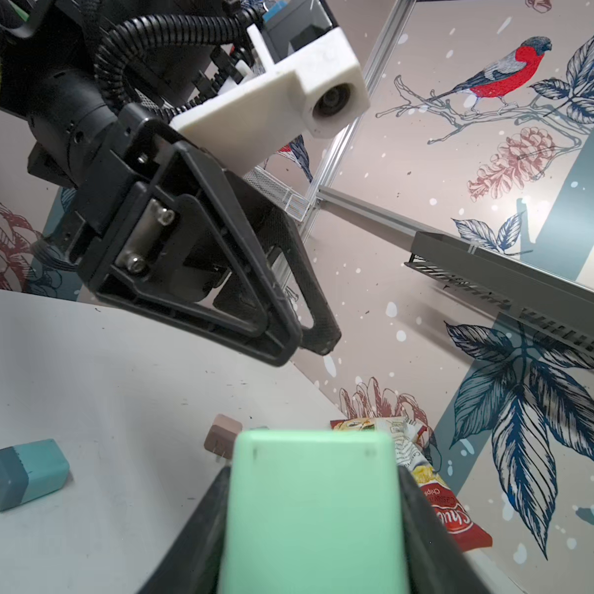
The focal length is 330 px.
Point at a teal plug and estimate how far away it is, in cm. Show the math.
Position in the image: (26, 471)
Endpoints: (5, 448), (26, 501)
Size in pixels = √((26 − 5)² + (501 − 448)²) = 57 px
Physical size ≈ 4.5 cm
Distance = focal length × physical size ÷ size in pixels = 330 × 4.5 ÷ 57 = 26.1 cm
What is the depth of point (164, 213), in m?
0.125
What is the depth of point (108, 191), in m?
0.130
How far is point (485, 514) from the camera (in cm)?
58.0
